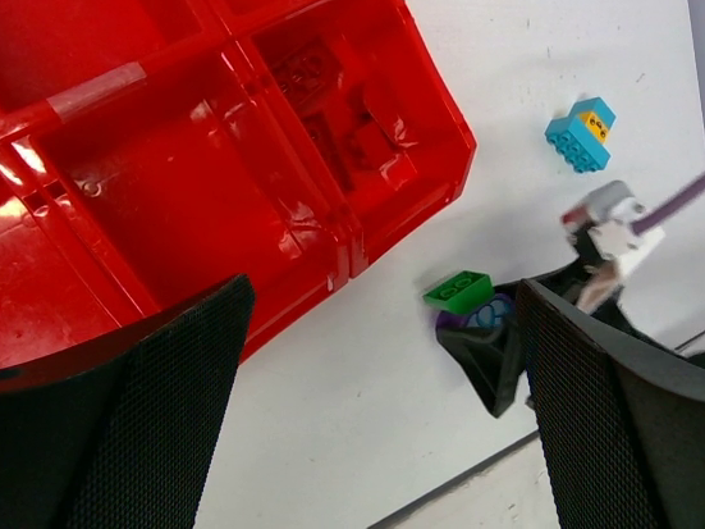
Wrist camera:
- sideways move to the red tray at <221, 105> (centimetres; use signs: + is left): 11
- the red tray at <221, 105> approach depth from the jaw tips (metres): 0.18
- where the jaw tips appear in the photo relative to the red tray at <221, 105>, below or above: below
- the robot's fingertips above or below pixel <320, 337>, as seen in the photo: above
